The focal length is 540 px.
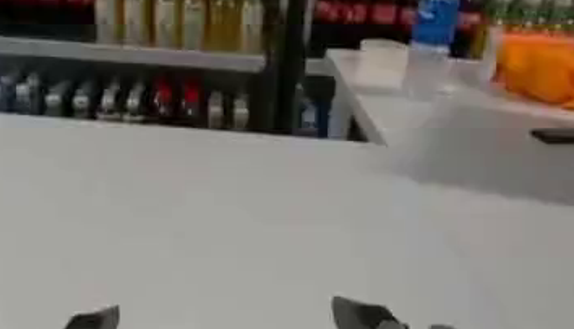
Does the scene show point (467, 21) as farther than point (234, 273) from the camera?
Yes

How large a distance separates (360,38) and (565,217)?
0.914 metres

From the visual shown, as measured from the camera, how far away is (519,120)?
90.3cm

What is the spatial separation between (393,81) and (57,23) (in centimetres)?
85.1

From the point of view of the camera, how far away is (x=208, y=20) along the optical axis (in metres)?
1.358

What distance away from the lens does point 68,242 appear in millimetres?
422

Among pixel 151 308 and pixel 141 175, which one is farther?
pixel 141 175

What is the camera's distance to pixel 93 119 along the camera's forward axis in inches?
55.69

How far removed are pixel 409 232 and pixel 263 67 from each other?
93.9cm

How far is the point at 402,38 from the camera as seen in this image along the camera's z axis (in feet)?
4.699

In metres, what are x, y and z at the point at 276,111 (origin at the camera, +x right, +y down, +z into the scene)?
(-0.030, -0.129, 1.337)

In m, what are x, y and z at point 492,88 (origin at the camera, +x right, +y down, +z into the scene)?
(0.386, -0.143, 1.094)

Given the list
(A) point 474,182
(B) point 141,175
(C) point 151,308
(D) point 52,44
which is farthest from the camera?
(D) point 52,44

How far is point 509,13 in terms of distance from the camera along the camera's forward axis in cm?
143.7

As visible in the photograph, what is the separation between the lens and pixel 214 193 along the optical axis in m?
0.538

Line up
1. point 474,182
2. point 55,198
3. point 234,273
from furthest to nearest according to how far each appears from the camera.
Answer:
point 474,182, point 55,198, point 234,273

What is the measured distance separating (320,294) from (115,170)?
10.64 inches

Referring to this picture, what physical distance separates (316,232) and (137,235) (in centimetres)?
16.2

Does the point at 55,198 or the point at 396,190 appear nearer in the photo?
the point at 55,198

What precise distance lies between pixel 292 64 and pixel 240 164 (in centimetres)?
72.9

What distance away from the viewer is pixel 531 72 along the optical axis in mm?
1011

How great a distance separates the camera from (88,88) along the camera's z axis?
4.844ft

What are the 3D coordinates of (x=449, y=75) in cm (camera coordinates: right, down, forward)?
(32.3, -17.7, 114.7)
